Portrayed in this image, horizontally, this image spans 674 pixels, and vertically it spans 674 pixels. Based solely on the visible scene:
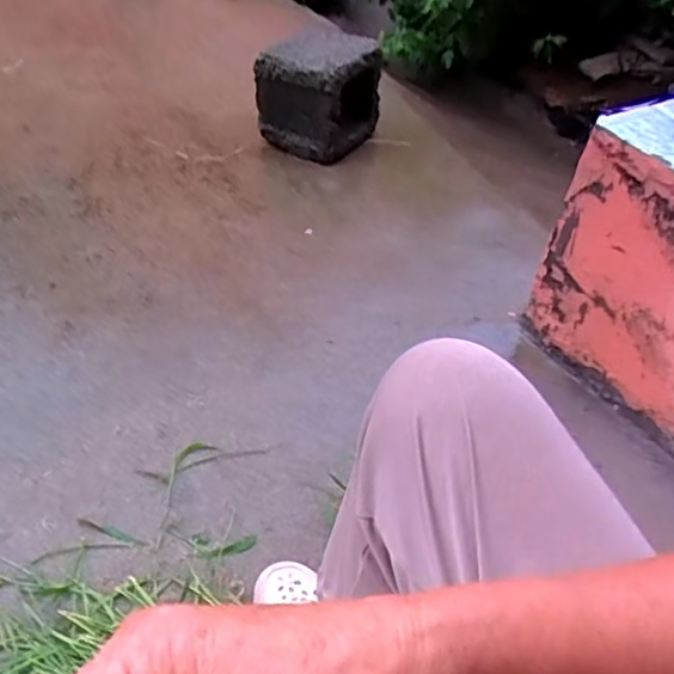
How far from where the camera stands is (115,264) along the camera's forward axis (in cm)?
120.4

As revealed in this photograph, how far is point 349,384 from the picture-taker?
3.319 ft

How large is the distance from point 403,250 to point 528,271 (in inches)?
9.32

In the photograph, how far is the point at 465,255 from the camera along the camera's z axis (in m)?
1.365

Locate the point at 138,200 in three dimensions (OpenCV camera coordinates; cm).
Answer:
(-39.5, -27.2, 138.7)

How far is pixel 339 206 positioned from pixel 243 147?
0.341 metres

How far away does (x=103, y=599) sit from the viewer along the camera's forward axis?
723 mm

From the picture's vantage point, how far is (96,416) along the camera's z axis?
92.9 centimetres

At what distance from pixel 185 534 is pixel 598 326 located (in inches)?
24.19

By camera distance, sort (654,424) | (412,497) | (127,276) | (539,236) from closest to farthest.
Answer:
(412,497), (654,424), (127,276), (539,236)

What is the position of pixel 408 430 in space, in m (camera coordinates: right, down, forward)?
(0.039, 0.051, 0.383)

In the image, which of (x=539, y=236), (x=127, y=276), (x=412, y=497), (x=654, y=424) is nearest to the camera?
(x=412, y=497)

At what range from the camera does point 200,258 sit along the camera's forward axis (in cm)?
126.2

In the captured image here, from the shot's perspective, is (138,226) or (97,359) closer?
(97,359)

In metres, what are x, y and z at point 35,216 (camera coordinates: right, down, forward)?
(-0.571, -0.227, 1.322)

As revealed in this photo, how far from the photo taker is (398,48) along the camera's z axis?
2523mm

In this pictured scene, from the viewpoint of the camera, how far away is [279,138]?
1.587 meters

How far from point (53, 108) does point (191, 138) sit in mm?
406

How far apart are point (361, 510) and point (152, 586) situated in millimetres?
410

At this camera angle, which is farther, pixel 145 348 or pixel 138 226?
pixel 138 226

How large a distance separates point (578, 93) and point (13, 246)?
1.738 metres

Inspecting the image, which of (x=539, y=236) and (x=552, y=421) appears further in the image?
(x=539, y=236)

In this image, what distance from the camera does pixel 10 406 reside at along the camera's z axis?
93.1 centimetres
